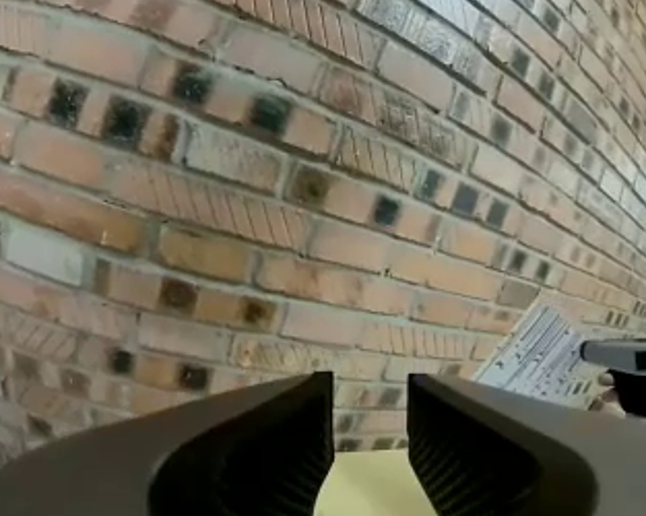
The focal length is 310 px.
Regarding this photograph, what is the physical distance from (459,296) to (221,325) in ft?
1.224

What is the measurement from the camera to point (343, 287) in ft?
1.420

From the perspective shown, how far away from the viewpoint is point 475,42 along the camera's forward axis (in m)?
0.355

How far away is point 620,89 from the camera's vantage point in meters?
0.446

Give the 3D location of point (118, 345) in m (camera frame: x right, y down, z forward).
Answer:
(-0.274, 0.119, 0.383)

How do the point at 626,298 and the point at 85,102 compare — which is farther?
the point at 626,298

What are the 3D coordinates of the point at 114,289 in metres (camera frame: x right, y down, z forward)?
(-0.260, 0.043, 0.360)

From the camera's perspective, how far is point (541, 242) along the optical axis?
0.509 metres

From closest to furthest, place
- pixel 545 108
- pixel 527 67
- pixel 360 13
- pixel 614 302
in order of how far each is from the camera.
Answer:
pixel 360 13 → pixel 527 67 → pixel 545 108 → pixel 614 302

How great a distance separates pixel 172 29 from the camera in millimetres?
280

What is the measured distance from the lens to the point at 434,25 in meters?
0.336

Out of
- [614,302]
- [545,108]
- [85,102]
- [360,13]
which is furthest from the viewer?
[614,302]

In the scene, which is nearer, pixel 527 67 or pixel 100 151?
pixel 100 151

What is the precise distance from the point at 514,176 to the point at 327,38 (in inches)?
14.33

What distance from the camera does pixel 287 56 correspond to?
1.042 ft

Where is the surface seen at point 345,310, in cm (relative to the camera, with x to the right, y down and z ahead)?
(3.2, 7.6, 44.6)

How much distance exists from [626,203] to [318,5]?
2.710ft

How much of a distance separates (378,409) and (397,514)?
187 mm

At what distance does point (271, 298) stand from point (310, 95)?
0.851ft

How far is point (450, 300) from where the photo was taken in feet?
1.613

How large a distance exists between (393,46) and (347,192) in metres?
0.200

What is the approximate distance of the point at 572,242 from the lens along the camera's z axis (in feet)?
1.759

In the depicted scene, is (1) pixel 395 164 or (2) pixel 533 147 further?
(2) pixel 533 147
